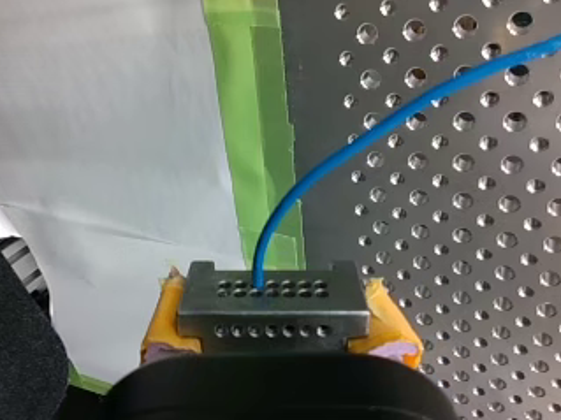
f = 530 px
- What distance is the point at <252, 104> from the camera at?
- It's roughly 10.9 in from the lens.
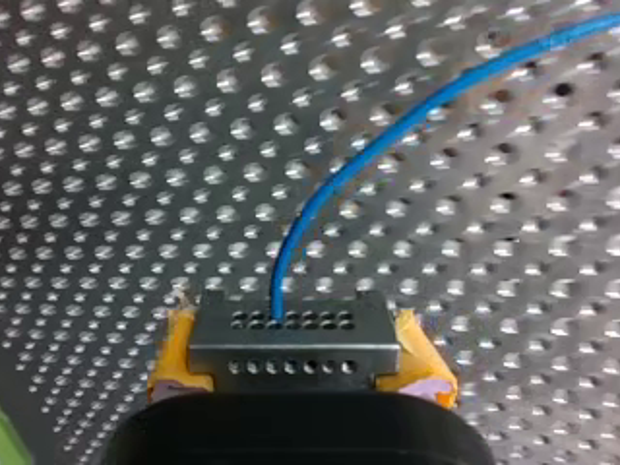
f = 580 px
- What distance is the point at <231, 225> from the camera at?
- It's roughly 10.7 in from the lens.
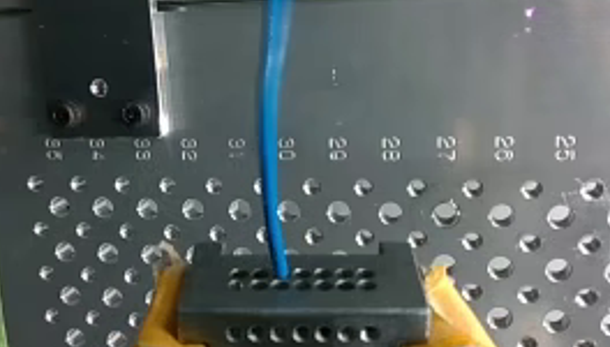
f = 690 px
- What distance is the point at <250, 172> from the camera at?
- It's roughly 10.7 in from the lens.
